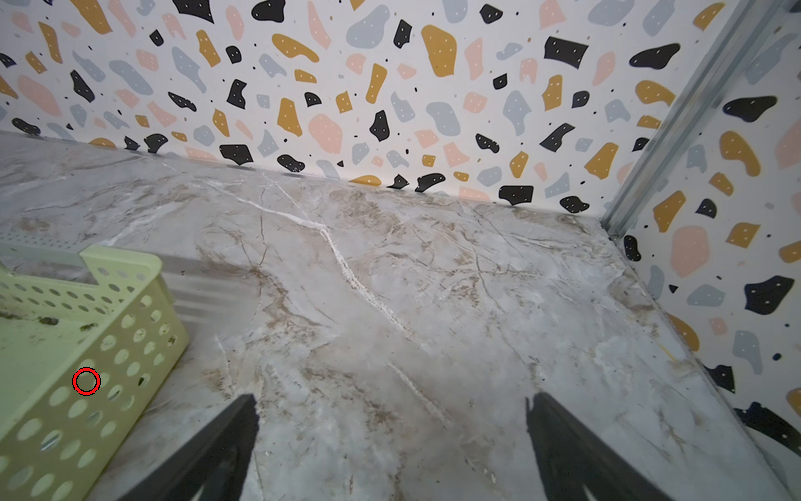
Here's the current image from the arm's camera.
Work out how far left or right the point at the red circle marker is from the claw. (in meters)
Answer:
0.172 metres left
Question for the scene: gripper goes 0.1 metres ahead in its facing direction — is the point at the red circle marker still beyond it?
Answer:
no
